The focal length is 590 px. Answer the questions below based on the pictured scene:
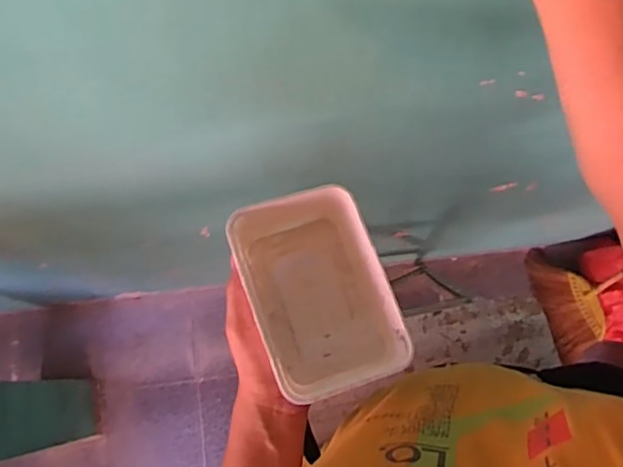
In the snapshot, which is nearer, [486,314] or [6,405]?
[486,314]

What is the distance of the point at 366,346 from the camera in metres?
0.510

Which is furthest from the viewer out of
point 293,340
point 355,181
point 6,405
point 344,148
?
point 6,405

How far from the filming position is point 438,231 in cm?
164.6

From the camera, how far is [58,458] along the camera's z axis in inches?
73.92

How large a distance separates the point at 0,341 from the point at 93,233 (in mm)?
814

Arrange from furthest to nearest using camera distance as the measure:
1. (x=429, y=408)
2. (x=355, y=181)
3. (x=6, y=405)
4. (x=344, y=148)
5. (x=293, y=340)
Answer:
1. (x=6, y=405)
2. (x=355, y=181)
3. (x=344, y=148)
4. (x=293, y=340)
5. (x=429, y=408)

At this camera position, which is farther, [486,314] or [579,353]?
[579,353]

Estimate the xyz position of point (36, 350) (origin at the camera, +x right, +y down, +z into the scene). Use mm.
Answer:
(-933, 399, 2050)

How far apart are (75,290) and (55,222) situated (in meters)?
0.443

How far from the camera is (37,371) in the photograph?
6.719 feet

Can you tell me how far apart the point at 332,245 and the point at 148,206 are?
97.7 cm

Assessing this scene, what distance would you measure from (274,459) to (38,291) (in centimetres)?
139.8

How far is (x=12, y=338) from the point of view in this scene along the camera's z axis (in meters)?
1.991

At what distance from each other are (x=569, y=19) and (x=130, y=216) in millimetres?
1274

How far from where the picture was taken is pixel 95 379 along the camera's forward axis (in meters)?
2.061

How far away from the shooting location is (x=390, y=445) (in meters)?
0.396

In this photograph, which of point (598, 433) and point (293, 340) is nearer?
point (598, 433)

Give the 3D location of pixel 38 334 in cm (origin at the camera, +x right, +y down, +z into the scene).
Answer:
(-92.4, 34.4, 204.6)

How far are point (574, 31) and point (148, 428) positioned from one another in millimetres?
1852

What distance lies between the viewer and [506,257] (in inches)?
79.25

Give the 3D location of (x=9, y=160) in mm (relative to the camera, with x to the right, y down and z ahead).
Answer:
(-530, -129, 1062)

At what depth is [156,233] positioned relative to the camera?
1.601m
